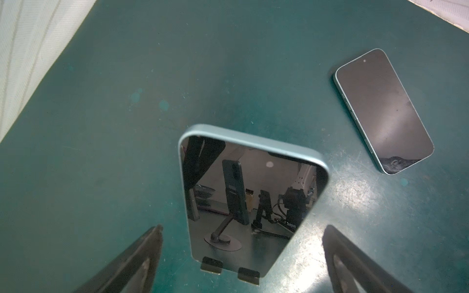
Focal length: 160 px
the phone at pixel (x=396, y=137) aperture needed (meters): 0.078
